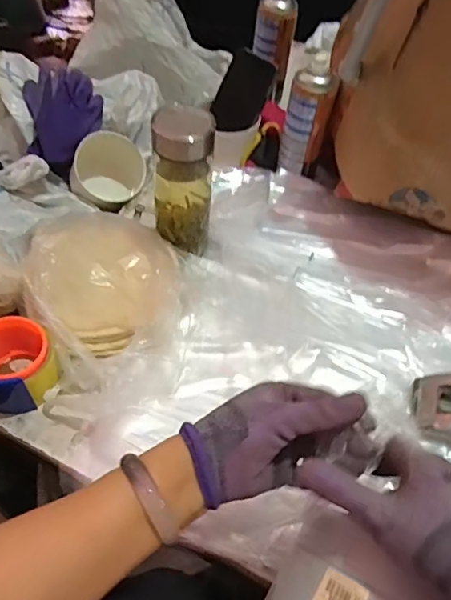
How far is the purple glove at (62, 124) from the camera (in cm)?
80.5
